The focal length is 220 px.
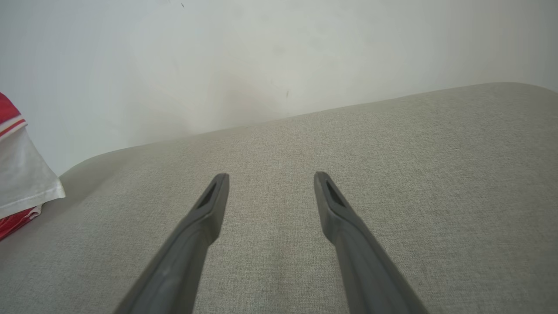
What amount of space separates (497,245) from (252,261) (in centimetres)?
19.2

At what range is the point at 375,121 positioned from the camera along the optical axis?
318mm

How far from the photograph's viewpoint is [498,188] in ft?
0.599

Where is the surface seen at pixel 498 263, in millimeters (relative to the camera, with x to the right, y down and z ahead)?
(157, 75, 141)

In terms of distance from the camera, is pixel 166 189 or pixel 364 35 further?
pixel 364 35

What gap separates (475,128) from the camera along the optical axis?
0.822 feet

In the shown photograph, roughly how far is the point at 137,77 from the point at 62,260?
1.554 ft

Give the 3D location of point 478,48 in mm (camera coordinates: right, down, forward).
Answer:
(425, -230, 427)

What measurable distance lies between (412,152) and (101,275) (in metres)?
0.364

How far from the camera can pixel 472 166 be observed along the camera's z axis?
0.208 m

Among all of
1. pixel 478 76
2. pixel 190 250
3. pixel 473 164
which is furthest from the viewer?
pixel 478 76

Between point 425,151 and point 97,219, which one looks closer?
point 425,151

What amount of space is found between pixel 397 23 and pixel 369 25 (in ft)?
0.188

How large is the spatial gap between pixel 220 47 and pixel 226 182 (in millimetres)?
488

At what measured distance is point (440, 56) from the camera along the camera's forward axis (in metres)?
0.447

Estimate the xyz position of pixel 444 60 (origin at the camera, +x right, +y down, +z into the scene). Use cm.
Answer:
(36.5, -21.0, 45.1)

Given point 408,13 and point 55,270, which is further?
point 408,13

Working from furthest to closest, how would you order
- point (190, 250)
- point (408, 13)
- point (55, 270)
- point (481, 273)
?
point (408, 13) → point (55, 270) → point (481, 273) → point (190, 250)

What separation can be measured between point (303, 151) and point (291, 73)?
0.947 ft

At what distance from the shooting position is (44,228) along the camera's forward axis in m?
0.307

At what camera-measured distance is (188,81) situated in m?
0.550

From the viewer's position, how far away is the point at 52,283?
0.736 ft

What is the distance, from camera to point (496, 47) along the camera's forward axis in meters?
0.421
